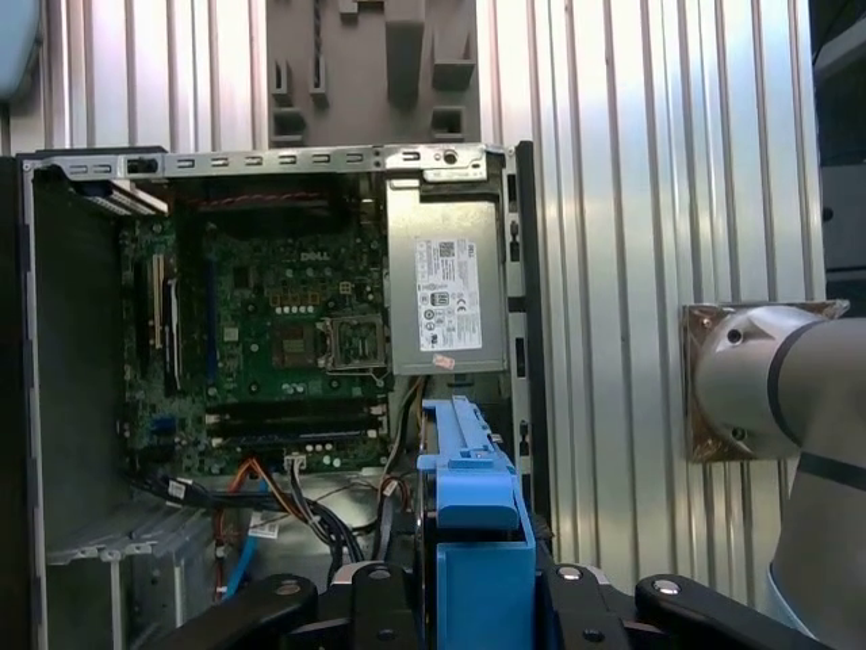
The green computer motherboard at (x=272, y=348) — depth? 50.3 centimetres
